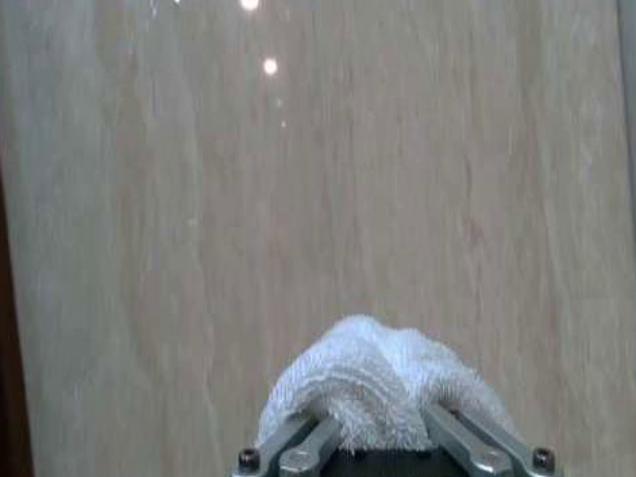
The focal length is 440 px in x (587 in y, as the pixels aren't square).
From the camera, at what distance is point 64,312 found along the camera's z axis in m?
0.345

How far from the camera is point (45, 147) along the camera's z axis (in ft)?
1.140

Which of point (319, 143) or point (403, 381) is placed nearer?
point (403, 381)

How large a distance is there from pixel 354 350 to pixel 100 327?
0.251m

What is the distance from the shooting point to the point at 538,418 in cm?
34.2

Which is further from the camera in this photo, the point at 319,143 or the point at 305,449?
the point at 319,143

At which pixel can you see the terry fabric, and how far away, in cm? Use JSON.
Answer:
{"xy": [369, 392], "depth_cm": 15.5}

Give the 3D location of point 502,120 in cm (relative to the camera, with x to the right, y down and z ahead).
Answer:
(15.2, -7.2, 34.7)

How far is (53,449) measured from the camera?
343mm

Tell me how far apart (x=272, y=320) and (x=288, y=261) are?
3.7cm

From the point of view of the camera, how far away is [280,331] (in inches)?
13.53

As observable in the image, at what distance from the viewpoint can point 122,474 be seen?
0.343 metres

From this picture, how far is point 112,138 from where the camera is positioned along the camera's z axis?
34.7cm

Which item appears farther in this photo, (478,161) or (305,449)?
(478,161)

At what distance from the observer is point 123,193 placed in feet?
1.137

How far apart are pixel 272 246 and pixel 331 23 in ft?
0.455

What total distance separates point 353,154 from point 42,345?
25.6 centimetres

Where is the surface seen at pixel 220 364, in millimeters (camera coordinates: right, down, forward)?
(-73, 72, 343)
